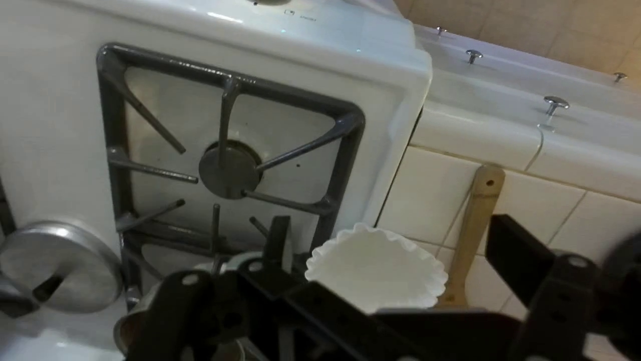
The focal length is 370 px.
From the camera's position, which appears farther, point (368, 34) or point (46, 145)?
point (46, 145)

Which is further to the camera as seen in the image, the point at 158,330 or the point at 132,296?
the point at 132,296

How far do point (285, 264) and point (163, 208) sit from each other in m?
0.341

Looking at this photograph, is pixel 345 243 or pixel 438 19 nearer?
pixel 345 243

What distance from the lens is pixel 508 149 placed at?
36.0cm

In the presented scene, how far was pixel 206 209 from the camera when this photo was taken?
44.0 centimetres

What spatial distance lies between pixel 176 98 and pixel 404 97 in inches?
8.98

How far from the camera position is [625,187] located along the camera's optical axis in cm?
36.9

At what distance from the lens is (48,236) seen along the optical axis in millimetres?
473

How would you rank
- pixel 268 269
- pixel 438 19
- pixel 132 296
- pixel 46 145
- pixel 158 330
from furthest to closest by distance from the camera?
pixel 438 19 → pixel 132 296 → pixel 46 145 → pixel 268 269 → pixel 158 330

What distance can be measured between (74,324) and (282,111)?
521 mm

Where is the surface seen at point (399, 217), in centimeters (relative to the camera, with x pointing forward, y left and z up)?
(41.6, -8.6, -3.9)

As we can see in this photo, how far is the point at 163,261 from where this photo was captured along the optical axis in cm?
49.0

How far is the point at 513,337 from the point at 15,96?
1.613ft

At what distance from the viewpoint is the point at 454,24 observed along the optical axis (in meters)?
1.173

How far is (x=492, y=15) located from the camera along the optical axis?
1.151 m

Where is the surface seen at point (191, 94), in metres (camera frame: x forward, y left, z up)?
(0.370, 0.133, 0.090)

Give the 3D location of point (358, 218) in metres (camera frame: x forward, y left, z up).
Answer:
(0.424, -0.041, -0.041)

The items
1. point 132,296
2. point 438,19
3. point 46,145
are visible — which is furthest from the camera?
point 438,19

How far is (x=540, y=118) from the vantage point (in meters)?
0.438

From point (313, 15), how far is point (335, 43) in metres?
0.062

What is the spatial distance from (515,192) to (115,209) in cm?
45.2

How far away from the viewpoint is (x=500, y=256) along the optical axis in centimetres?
15.0
